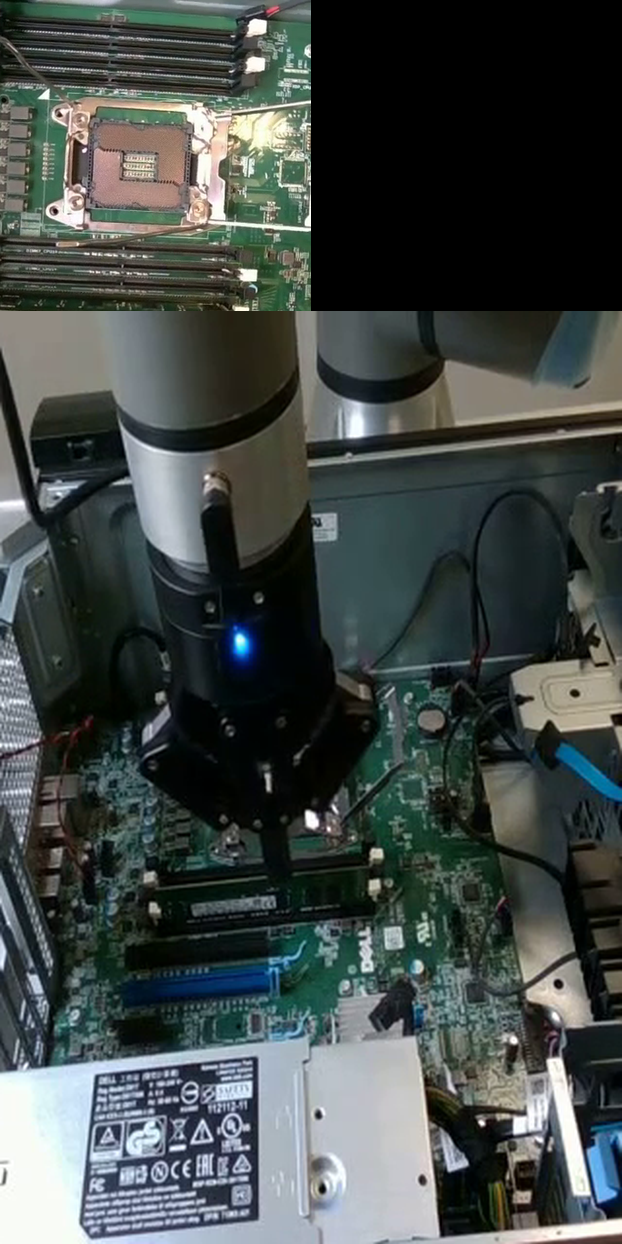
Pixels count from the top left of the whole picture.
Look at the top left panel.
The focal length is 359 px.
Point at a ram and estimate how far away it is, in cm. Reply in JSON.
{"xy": [108, 307], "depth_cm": 19.8}
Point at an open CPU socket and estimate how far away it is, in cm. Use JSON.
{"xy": [138, 165], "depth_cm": 20.7}
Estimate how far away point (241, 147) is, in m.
0.211
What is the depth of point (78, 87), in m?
0.207
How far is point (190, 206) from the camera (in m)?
0.206
